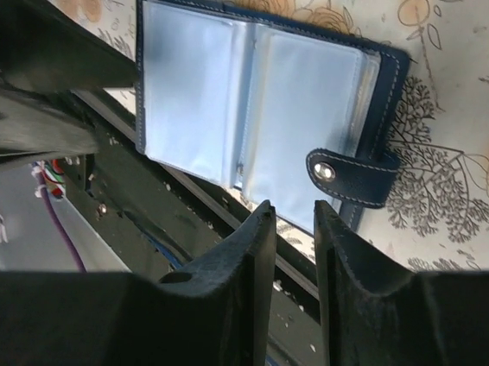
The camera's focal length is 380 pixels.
**Question:** Before grasping the card holder located at (256, 107), should you move the gripper right?
**Answer:** Nope

**Question:** Would a 4 cm advance of the TCP along its approach vector fall short of the card holder located at (256, 107)?
**Answer:** Yep

